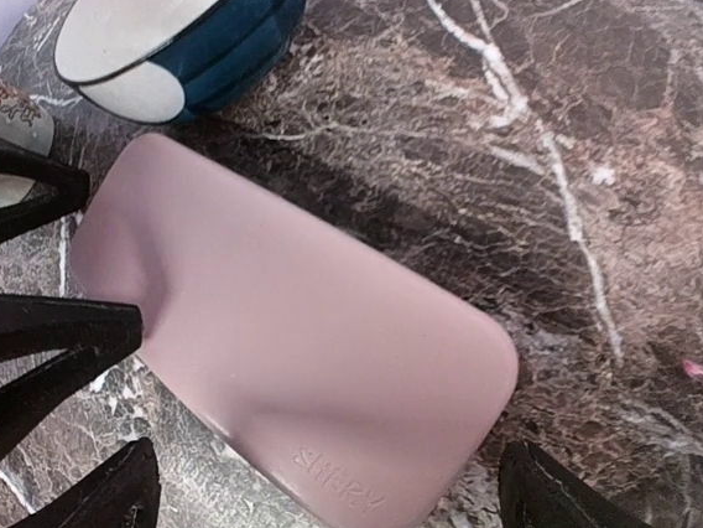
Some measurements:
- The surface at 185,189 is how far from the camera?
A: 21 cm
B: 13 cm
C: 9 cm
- B
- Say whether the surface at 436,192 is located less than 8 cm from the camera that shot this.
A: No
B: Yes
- A
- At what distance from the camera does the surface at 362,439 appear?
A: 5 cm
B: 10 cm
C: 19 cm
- B
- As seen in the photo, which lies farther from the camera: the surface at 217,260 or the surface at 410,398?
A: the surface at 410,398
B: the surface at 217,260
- B
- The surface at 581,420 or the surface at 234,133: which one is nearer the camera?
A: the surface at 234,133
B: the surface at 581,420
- B
